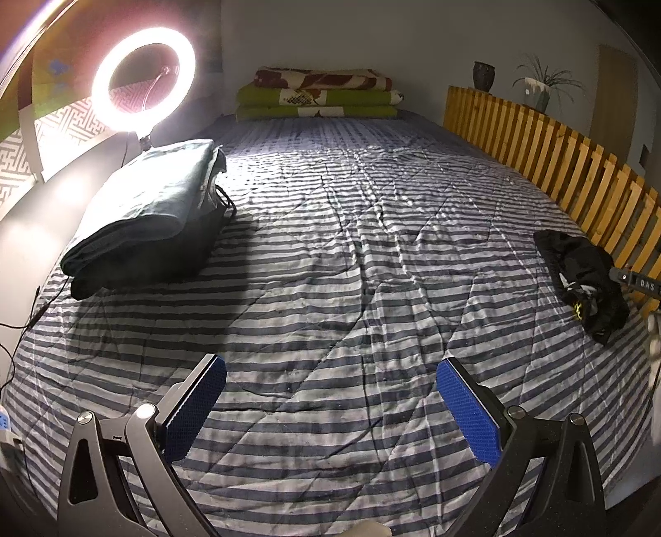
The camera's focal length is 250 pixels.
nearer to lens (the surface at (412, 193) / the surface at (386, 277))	The surface at (386, 277)
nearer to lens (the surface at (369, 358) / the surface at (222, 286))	The surface at (369, 358)
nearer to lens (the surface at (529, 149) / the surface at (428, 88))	The surface at (529, 149)
